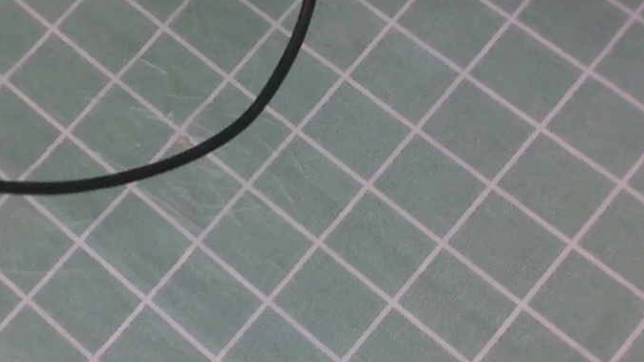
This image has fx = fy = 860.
**How far away does pixel x=67, y=195 sit from the point where this was shot?**
45.7 cm

**Pixel x=93, y=228 — depth?**
45.1 cm

**How far away does pixel x=554, y=14 sit from the point where this was shot?**
47.9 cm

**Is pixel x=71, y=157 nearer than 70 cm to the camera or not? Return a boolean.**
true

**Looking at this photo, what's the depth of pixel x=598, y=351?**
42.2 cm

**How far off is pixel x=483, y=245 from whoever took this picture?**
44.1 cm

**From the viewpoint of this shot, is pixel x=165, y=286 under 20 cm away? Return a boolean.**
false

